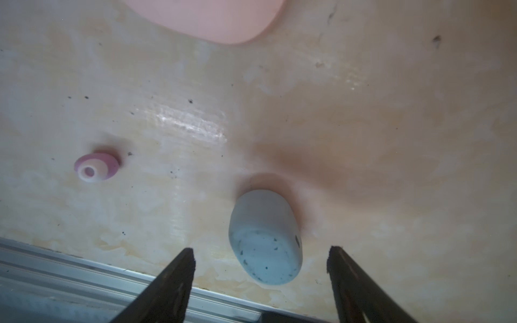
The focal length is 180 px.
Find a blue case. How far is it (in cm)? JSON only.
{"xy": [266, 237], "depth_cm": 9.8}
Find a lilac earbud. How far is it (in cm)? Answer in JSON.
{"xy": [96, 167], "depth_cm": 9.8}
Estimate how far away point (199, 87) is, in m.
0.09
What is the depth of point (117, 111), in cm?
10.1
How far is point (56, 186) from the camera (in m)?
0.13
